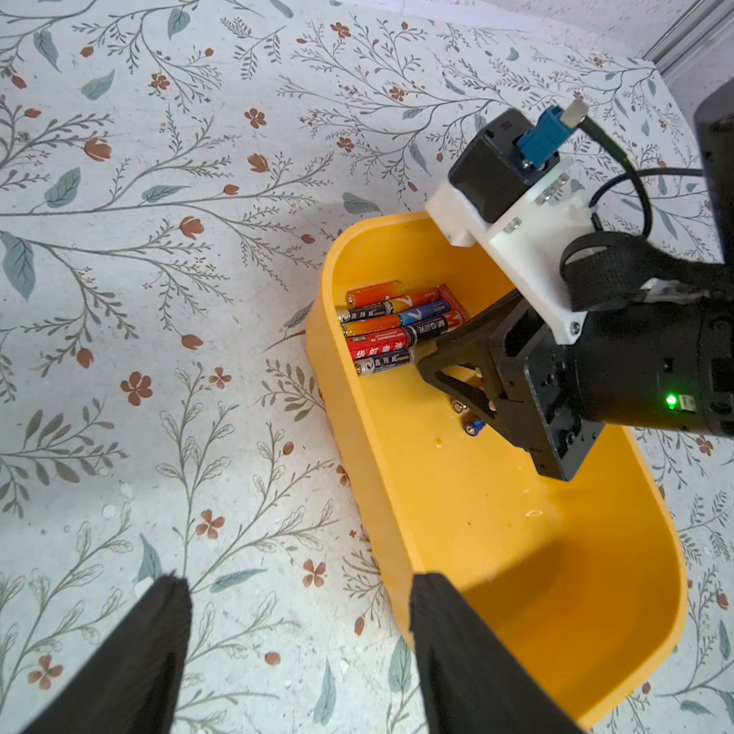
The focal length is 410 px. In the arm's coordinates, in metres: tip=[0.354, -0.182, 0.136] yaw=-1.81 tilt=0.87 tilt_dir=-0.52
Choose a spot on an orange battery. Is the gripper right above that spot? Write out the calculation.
Orange battery: at (382, 292)
Spot straight below the gripper: (231, 558)
Gap right in the picture ≈ 0.092 m
Gap up in the picture ≈ 0.158 m
Picture right, in the arm's axes = (cos(yaw), sin(yaw)) = (cos(-1.81), sin(-1.81)) = (-0.237, -0.972)
Picture up, in the arm's axes = (-sin(yaw), cos(yaw)) = (0.972, -0.237)
Move = gap right · picture right + gap up · picture up = 0.092 · (-0.237, -0.972) + 0.158 · (0.972, -0.237) = (0.132, -0.127) m
Goal = tip + move = (0.354, -0.182) + (0.132, -0.127) = (0.486, -0.309) m
Distance to move = √(0.132² + (-0.127)²) = 0.183 m
Lined up (within 0.02 m)? 0.183 ≥ 0.02, so no
